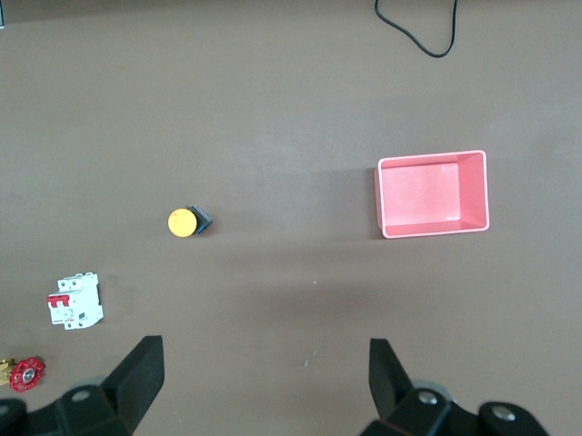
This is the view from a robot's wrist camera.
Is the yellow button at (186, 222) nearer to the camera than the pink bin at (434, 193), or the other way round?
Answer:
the yellow button
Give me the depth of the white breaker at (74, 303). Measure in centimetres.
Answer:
51.4 centimeters
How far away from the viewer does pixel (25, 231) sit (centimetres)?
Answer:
56.9 centimeters
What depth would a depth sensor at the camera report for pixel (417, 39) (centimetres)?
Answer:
52.7 centimeters
